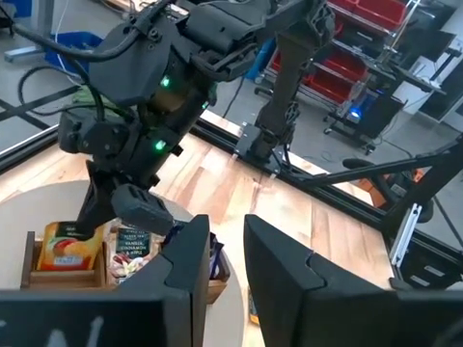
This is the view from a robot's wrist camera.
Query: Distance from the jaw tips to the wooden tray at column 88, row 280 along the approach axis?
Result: Approx. 8.7 inches
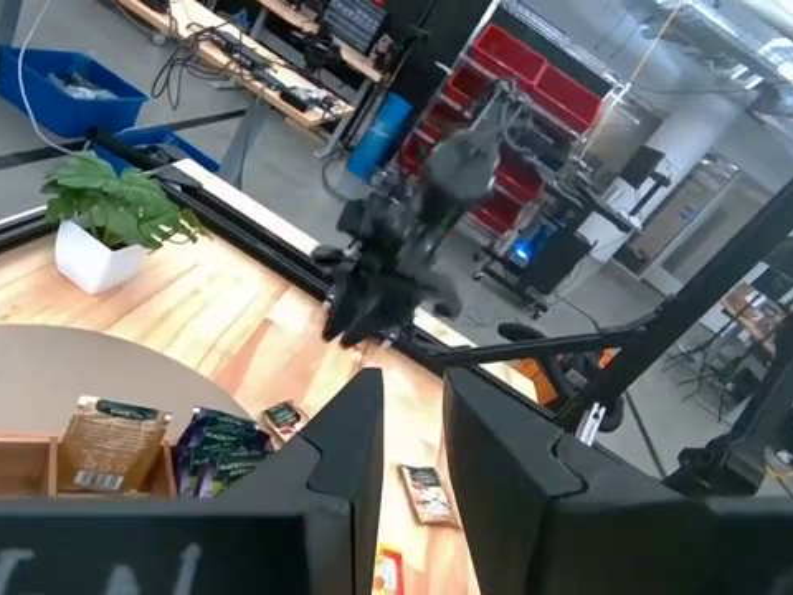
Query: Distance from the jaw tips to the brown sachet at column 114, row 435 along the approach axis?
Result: Approx. 8.8 inches
